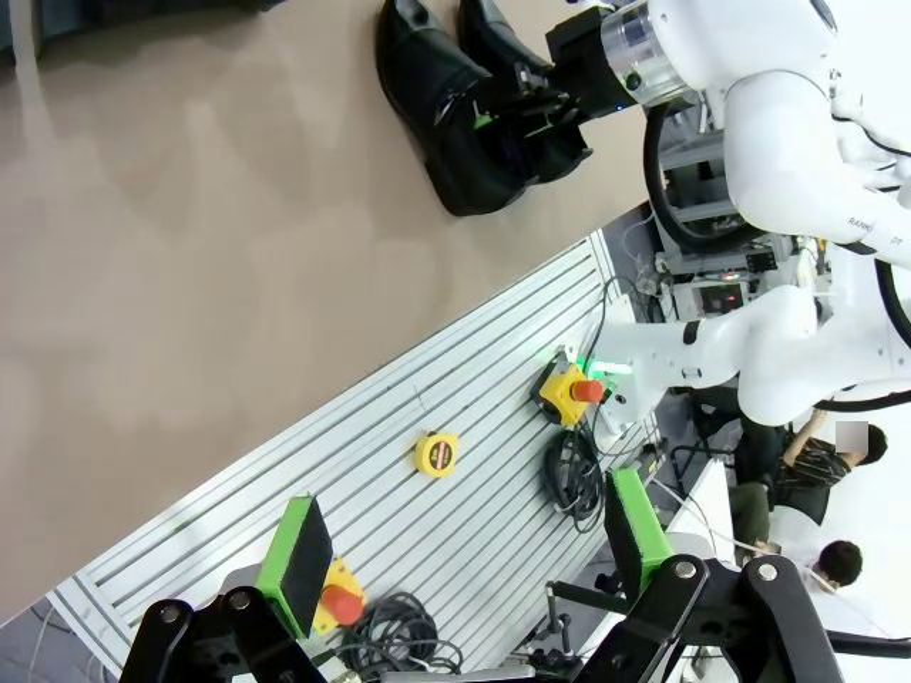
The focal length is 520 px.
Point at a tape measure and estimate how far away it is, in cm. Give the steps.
Location: (437, 448)
Opposite edges: (434, 475), (438, 434)
Apparent size = sqrt((438 - 434)^2 + (475 - 434)^2) = 41 px
Physical size ≈ 5.6 cm
Distance = focal length * physical size / apparent size = 520 * 5.6 / 41 = 71.0 cm
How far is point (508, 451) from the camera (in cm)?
80.8
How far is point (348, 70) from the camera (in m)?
0.463
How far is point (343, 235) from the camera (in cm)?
46.7
